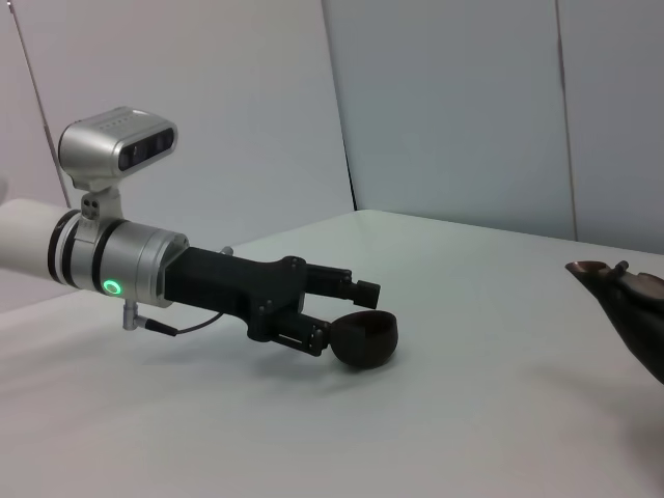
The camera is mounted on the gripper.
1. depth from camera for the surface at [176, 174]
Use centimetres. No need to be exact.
It's 83 centimetres away.
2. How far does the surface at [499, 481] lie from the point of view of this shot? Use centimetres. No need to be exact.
Depth: 31 centimetres.
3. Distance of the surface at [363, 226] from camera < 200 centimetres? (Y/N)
Y
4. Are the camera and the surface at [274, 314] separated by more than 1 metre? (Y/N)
N
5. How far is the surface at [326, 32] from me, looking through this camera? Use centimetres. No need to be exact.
Approximately 92 centimetres.
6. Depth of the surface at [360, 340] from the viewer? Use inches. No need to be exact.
Roughly 17 inches from the viewpoint.
